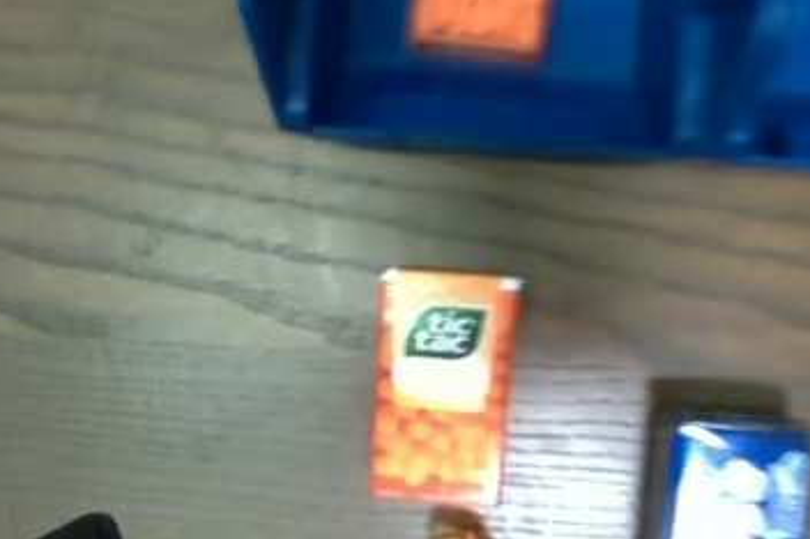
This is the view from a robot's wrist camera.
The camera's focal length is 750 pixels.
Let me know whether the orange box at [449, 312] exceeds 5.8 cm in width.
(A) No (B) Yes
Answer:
(A)
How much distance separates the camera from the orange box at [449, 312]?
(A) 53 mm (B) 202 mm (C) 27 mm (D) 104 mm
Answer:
(B)
